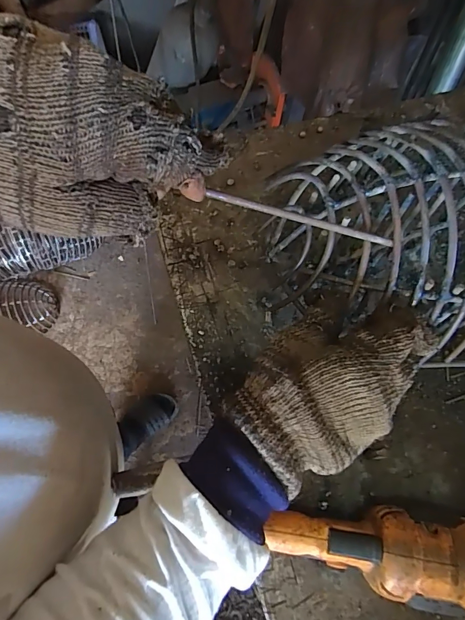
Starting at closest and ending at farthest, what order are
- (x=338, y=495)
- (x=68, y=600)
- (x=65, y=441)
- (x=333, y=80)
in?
1. (x=68, y=600)
2. (x=65, y=441)
3. (x=338, y=495)
4. (x=333, y=80)

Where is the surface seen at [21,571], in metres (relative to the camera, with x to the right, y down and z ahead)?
(-0.120, 0.148, 0.226)

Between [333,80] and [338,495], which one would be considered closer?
[338,495]

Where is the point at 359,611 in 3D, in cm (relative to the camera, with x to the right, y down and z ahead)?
(10.1, 23.9, 31.5)

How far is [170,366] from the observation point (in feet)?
4.238

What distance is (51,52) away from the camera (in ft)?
0.564

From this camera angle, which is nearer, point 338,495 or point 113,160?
point 113,160

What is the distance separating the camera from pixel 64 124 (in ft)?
0.555

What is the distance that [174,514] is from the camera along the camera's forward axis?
0.228m

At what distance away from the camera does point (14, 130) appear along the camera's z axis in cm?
16.7

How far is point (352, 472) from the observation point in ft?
1.161

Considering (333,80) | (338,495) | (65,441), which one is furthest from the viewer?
(333,80)

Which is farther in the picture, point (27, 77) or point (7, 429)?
point (7, 429)

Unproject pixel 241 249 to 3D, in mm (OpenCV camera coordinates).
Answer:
(10, -65, 423)

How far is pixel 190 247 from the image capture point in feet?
1.370

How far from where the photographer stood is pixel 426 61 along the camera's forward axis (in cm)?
126.0

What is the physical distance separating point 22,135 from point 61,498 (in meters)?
0.214

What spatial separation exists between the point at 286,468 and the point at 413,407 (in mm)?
195

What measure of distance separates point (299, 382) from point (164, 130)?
163mm

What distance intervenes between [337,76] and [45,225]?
0.913m

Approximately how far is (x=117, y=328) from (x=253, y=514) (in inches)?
45.58

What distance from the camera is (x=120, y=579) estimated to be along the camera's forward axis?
0.705 ft

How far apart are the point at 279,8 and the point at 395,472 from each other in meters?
1.250
